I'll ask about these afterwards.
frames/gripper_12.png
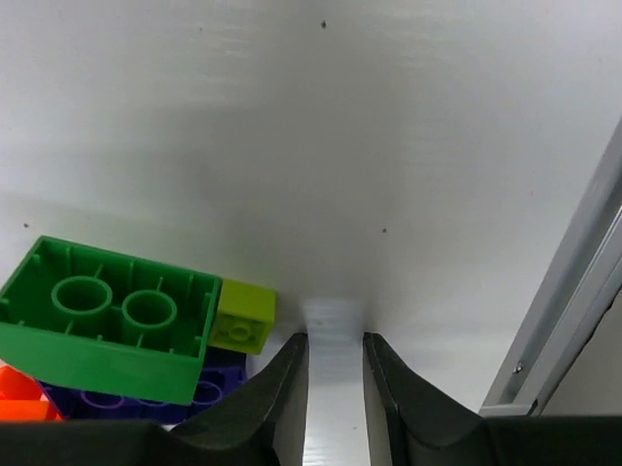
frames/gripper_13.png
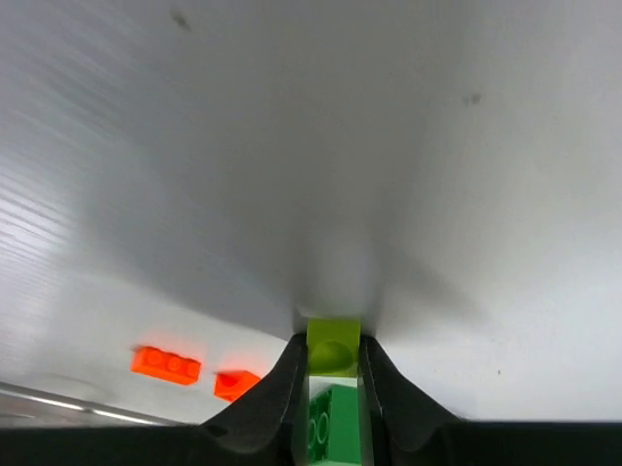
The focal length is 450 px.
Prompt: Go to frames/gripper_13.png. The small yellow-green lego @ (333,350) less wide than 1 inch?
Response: Yes

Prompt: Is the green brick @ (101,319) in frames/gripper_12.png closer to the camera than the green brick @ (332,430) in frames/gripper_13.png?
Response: Yes

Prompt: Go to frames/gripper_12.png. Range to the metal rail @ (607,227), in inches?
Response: 5.7 inches

